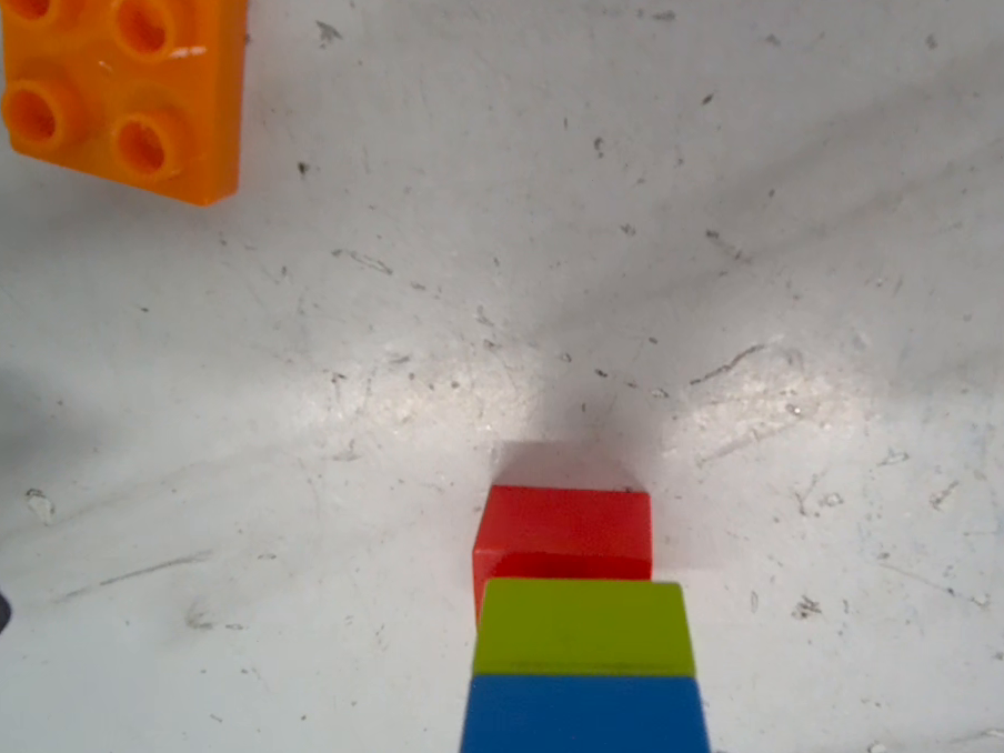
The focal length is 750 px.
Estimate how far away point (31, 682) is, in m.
0.17
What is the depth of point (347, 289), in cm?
13.2
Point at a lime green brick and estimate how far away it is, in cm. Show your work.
Location: (561, 626)
Endpoints: (480, 626), (687, 628)
Span in pixels = √((687 − 480)² + (628 − 626)²) = 207 px
Actual span ≈ 3.0 cm
Distance = focal length × actual span ÷ span in pixels = 750 × 3.0 ÷ 207 = 10.9 cm
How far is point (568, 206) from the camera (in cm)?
12.3
